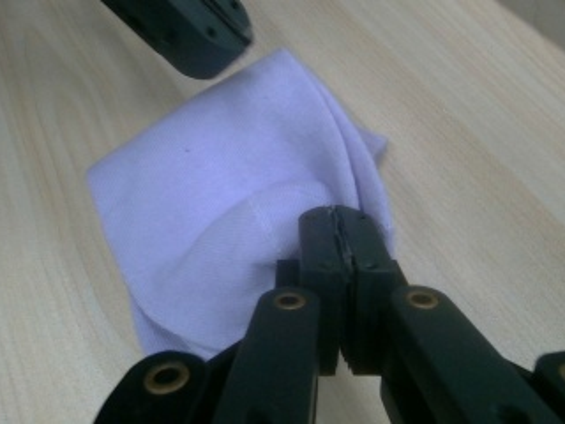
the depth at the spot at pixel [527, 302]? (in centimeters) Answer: 11.5 cm
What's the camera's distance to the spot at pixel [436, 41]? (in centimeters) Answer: 15.4 cm
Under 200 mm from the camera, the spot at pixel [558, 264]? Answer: yes
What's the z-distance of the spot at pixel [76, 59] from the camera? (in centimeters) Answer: 17.2 cm
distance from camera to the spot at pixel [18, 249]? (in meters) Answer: 0.141 m
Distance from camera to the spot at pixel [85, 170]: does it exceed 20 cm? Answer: no
